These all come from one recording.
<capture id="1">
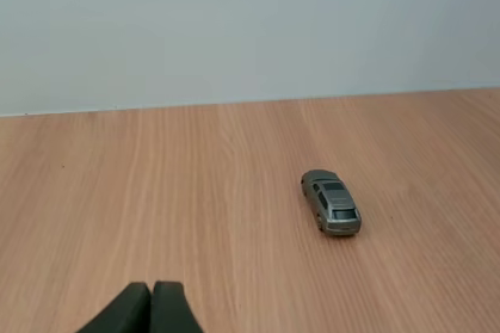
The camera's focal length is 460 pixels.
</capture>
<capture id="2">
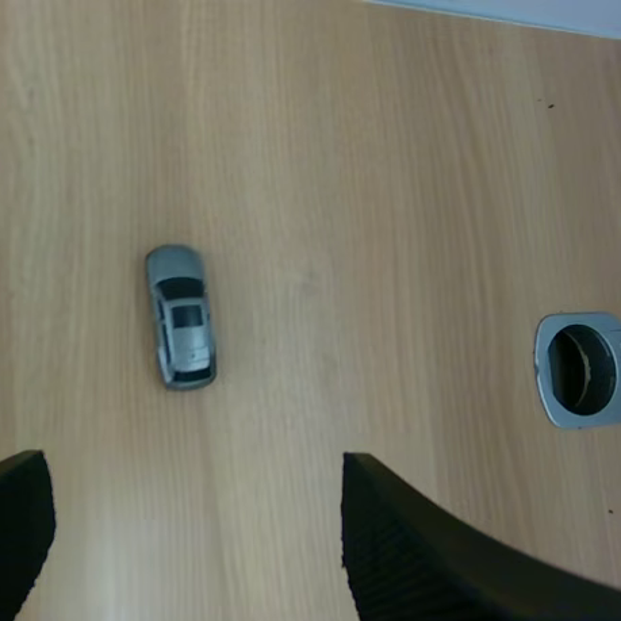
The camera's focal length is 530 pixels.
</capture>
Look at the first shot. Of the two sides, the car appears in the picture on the right.
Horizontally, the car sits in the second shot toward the left.
